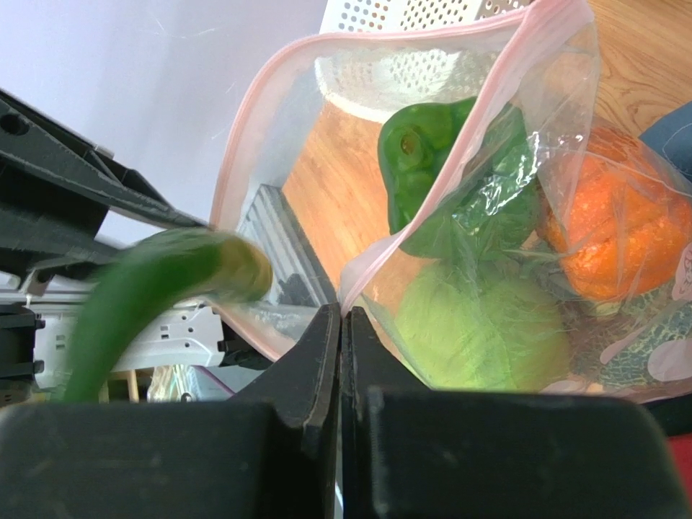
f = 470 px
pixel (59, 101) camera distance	0.613 m
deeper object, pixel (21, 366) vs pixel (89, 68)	pixel (89, 68)
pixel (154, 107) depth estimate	0.666 m
